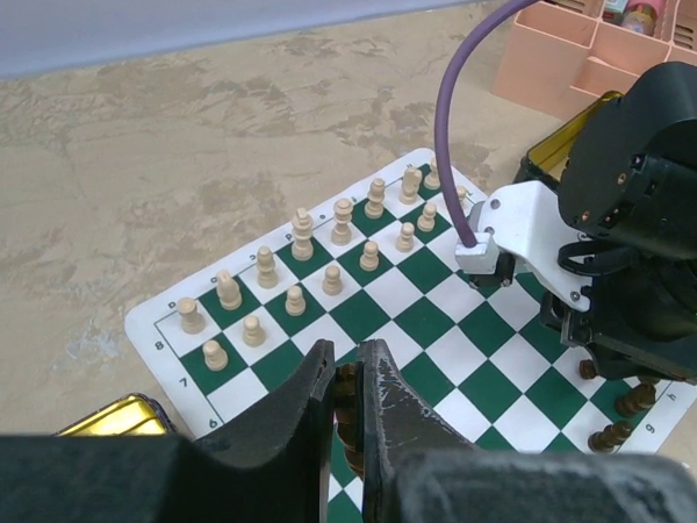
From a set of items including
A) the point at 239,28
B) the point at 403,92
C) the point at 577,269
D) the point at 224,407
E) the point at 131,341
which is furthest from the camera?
the point at 239,28

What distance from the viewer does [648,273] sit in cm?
24.2

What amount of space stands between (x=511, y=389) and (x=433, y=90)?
14.34 inches

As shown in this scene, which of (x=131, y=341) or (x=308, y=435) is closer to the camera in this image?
(x=308, y=435)

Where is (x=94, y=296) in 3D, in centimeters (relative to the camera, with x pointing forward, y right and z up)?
(40.2, -19.8, -2.8)

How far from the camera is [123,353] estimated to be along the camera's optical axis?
1.233 feet

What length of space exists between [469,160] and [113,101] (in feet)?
1.231

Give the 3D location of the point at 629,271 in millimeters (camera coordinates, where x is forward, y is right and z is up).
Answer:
(255, 149, -5)

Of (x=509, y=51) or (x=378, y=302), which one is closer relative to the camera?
(x=378, y=302)

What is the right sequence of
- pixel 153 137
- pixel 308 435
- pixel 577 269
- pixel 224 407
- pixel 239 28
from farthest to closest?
pixel 239 28 > pixel 153 137 > pixel 224 407 > pixel 577 269 > pixel 308 435

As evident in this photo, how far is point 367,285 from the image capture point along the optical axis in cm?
42.0

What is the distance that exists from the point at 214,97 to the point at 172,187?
0.438 feet

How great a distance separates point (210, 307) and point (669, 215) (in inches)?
12.68

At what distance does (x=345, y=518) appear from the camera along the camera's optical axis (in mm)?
318

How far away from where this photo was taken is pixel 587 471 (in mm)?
33

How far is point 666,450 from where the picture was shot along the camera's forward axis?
0.353m

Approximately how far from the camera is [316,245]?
1.443 feet

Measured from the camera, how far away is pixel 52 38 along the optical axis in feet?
1.835

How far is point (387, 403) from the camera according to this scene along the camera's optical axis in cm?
9.8

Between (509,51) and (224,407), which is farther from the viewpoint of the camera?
(509,51)

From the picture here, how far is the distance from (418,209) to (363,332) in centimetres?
14.2

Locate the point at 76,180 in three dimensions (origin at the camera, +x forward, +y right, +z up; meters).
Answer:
(0.469, -0.247, 0.073)

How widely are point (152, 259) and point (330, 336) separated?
0.536 ft
